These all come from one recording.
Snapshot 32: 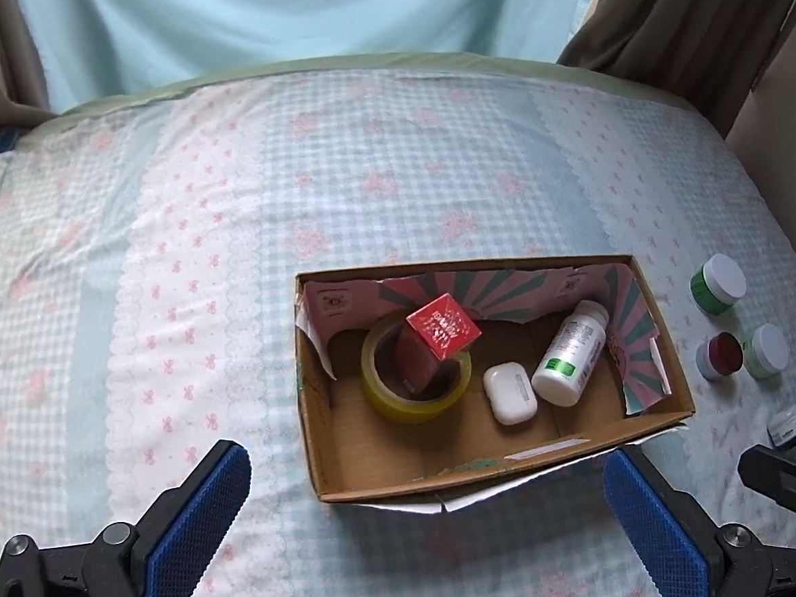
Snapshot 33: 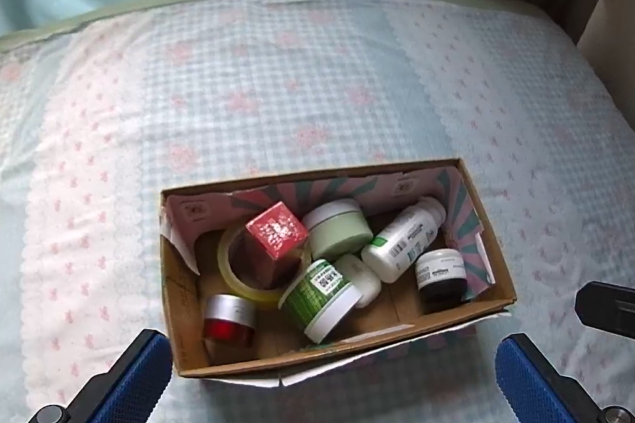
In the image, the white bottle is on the right.
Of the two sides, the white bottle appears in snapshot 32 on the right.
